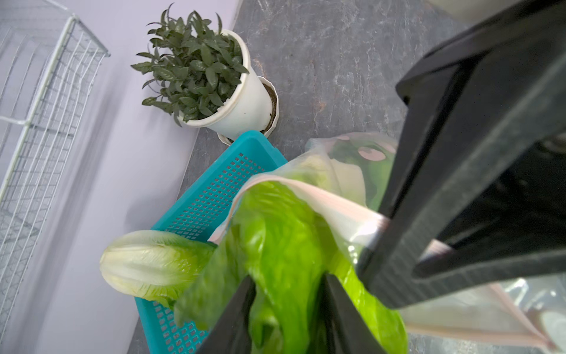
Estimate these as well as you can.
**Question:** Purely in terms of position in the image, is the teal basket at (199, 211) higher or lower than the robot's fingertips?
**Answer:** In the image, the teal basket at (199, 211) appears higher than the robot's fingertips.

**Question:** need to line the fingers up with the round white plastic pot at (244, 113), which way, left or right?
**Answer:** Left.

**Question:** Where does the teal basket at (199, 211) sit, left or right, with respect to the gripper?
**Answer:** From what I can see, left.

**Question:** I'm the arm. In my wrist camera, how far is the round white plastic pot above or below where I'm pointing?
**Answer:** About 17 mm up.

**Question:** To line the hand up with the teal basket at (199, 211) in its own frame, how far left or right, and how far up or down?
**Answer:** It's 166 mm left and 146 mm down.

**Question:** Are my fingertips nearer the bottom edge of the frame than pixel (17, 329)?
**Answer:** No.

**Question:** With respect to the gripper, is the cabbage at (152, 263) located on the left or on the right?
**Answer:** I'd say left.

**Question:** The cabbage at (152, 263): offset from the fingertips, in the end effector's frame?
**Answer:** You'd move 211 mm left, 171 mm down and 158 mm forward.

